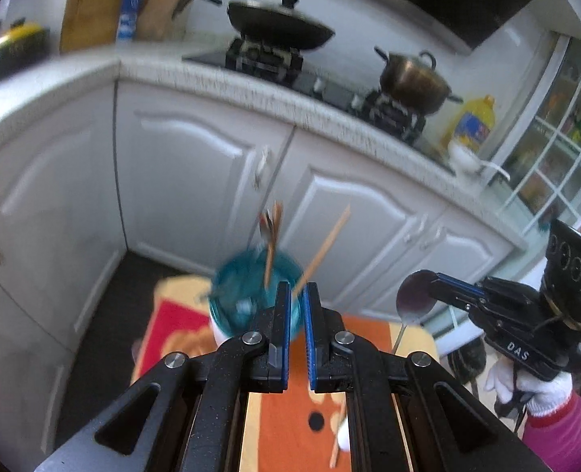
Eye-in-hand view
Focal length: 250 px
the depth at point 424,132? approximately 35.0in
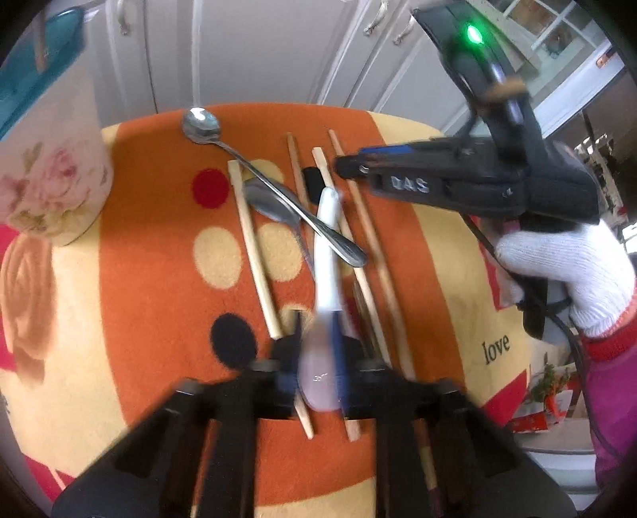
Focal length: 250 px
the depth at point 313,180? approximately 7.3in
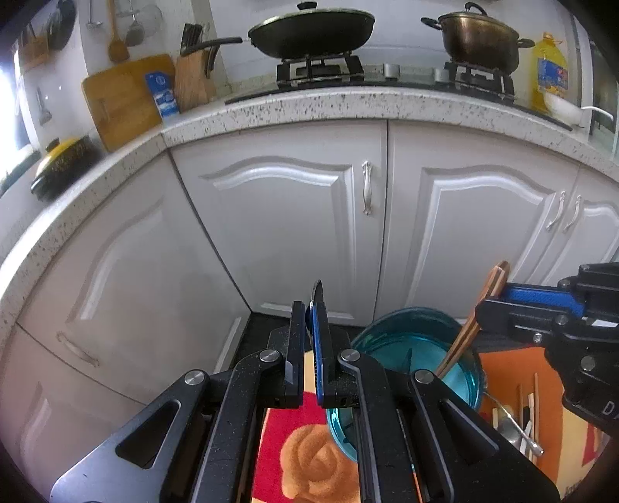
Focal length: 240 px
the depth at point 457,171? approximately 13.2in
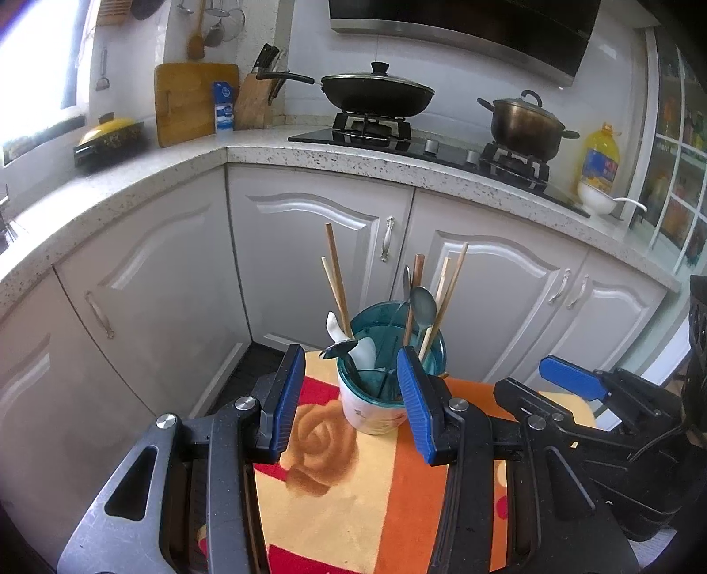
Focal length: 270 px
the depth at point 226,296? approximately 29.4in
